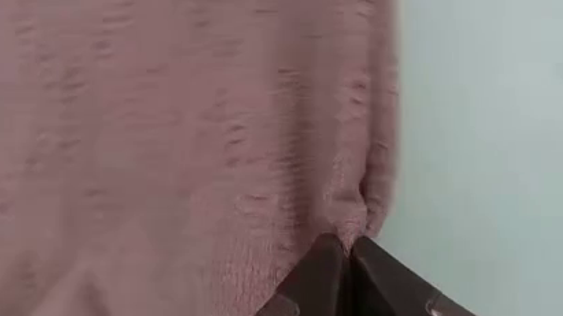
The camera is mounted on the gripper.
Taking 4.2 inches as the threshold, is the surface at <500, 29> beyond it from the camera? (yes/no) yes
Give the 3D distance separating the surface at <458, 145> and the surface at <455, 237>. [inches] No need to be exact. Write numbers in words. two inches
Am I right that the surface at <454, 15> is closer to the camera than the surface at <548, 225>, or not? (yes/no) no
